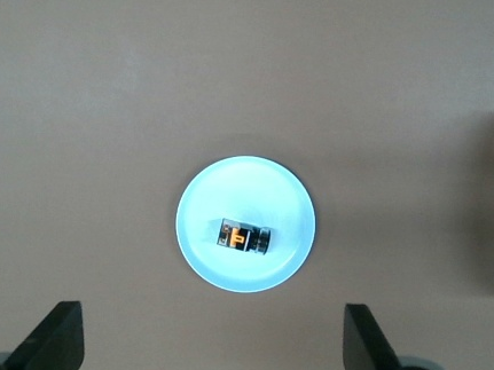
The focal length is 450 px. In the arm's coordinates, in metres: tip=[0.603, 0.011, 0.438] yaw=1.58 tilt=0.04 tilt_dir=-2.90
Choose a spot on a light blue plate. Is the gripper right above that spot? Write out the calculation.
Light blue plate: pixel (245, 189)
Going straight down, the gripper lands at: (236, 189)
Offset right in the picture ≈ 0.012 m
Offset up in the picture ≈ 0.000 m
Picture right, in the arm's axes = (cos(yaw), sin(yaw)) = (cos(1.58), sin(1.58)) = (-0.009, 1.000)
Picture up, in the arm's axes = (-sin(yaw), cos(yaw)) = (-1.000, -0.009)
Move = offset right * picture right + offset up * picture up = 0.012 * (-0.009, 1.000) + 0.000 * (-1.000, -0.009) = (0.000, 0.012) m
Target = tip + move = (0.603, 0.011) + (0.000, 0.012) = (0.603, 0.023) m
Distance to move = sqrt(0.000^2 + 0.012^2) = 0.012 m
Lined up (within 0.02 m)? 0.012 < 0.02, so yes
